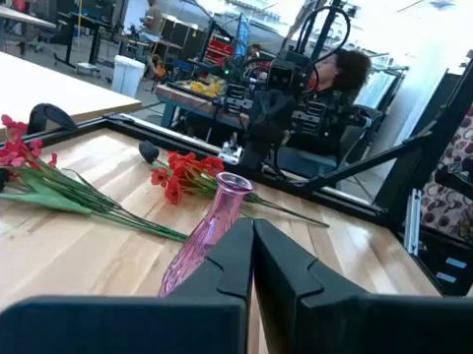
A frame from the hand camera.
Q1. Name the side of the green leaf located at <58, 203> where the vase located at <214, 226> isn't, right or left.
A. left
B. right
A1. A

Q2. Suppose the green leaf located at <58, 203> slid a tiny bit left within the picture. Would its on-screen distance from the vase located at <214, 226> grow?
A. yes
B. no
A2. A

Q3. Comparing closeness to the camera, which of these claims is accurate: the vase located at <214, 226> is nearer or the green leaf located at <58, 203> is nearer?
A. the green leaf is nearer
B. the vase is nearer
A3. B

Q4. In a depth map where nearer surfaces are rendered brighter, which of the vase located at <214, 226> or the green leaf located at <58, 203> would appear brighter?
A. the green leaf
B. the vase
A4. B

